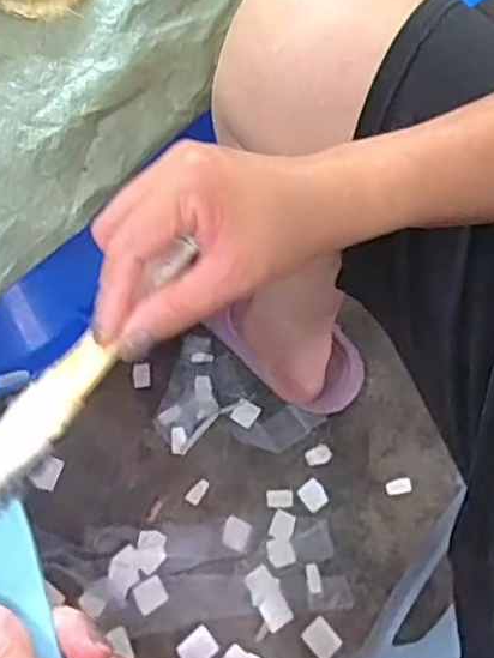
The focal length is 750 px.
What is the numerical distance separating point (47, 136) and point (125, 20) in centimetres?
11.3

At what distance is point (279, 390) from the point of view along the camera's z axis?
854 mm

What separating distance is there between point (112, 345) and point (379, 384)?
1.933 ft

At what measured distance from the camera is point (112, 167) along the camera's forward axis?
55.3 cm

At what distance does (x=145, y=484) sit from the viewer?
83.7 cm

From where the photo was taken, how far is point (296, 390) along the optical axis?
832 mm

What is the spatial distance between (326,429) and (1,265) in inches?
17.53

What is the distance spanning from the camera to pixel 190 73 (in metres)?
0.577

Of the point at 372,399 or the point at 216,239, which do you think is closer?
the point at 216,239

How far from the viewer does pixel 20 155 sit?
1.707ft

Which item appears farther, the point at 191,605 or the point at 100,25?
the point at 191,605

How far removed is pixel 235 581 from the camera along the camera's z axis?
81.1 cm

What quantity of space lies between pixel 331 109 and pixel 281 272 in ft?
0.585

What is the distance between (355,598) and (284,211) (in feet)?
1.888

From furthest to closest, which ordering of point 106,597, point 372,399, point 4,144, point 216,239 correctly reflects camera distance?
point 372,399, point 106,597, point 4,144, point 216,239

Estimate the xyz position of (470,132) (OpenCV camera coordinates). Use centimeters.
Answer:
(10.4, -9.2, 34.1)

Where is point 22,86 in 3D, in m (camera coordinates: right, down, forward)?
(-0.166, -0.177, 0.526)

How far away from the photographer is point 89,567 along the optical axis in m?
0.792

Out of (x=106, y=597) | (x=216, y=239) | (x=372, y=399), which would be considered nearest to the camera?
(x=216, y=239)

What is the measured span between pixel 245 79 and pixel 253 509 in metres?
0.488

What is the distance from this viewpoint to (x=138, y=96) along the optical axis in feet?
1.805

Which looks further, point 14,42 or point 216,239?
point 14,42

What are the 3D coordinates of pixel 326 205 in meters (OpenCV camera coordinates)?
(0.036, -0.056, 0.333)
